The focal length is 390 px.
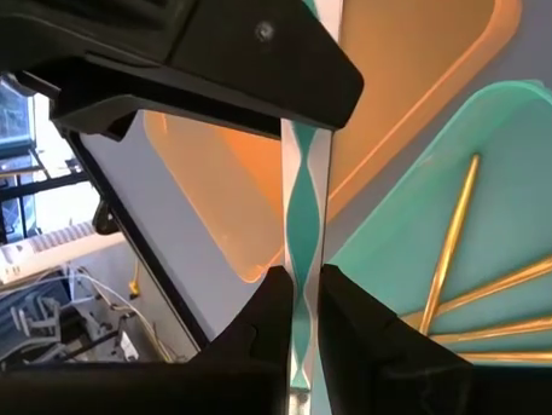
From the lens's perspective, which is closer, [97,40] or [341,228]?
[97,40]

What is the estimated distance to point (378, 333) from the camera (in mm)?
68

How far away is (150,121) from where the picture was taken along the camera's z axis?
35.4 centimetres

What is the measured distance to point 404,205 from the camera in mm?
251

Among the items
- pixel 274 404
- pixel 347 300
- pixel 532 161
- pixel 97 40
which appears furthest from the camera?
pixel 532 161

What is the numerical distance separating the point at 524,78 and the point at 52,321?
427.5cm

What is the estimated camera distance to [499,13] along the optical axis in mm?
182

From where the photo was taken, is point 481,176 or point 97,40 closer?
point 97,40

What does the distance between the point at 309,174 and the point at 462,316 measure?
21.3 centimetres

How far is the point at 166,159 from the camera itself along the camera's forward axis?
344 mm

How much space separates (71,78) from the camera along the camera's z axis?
0.100 m

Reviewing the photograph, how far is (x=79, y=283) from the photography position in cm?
402.5

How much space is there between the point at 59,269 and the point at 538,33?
4.701m

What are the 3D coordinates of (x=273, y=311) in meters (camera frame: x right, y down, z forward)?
(-0.001, 0.020, 0.076)

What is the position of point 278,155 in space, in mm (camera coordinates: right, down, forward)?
(2, -43, 331)

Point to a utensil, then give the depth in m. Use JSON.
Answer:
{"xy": [304, 211], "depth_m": 0.089}

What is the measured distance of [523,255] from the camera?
0.217 metres

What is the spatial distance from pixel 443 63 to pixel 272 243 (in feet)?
0.589
